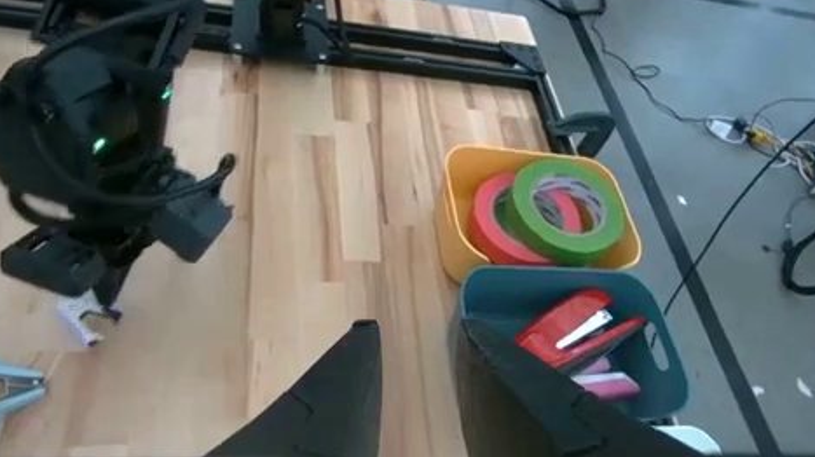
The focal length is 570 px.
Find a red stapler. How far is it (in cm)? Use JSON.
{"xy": [571, 337], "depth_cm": 51.1}
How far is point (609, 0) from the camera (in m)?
2.82
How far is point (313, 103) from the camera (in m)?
0.71
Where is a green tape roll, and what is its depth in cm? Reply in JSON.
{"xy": [575, 250], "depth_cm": 55.6}
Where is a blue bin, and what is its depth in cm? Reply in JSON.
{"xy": [508, 293], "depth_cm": 55.8}
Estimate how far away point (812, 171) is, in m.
2.33
